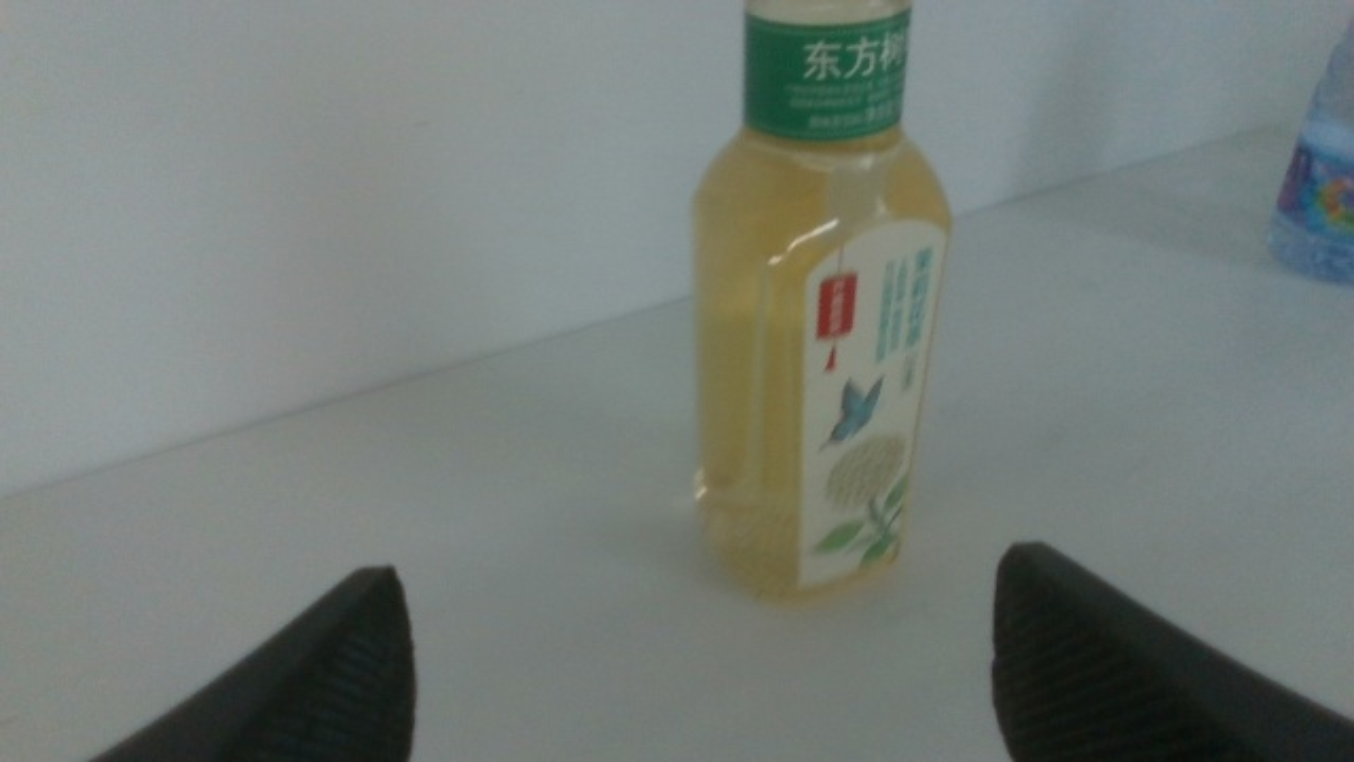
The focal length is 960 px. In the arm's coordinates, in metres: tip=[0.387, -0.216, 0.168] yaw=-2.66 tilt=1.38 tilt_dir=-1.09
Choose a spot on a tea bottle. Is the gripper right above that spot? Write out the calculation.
Tea bottle: pixel (824, 363)
Spot straight below the gripper: below the picture
Offset right in the picture ≈ 0.033 m
Offset up in the picture ≈ 0.124 m
Picture right, in the arm's axes = (cos(yaw), sin(yaw)) = (cos(-2.66), sin(-2.66)) = (-0.886, -0.463)
Picture up, in the arm's axes = (-sin(yaw), cos(yaw)) = (0.463, -0.886)
Move = offset right × picture right + offset up × picture up = 0.033 × (-0.886, -0.463) + 0.124 × (0.463, -0.886) = (0.028, -0.125) m
Goal = tip + move = (0.387, -0.216) + (0.028, -0.125) = (0.415, -0.341) m
Distance to move = √(0.028² + (-0.125)²) = 0.128 m
Lined up (within 0.02 m)? 0.128 ≥ 0.02, so no
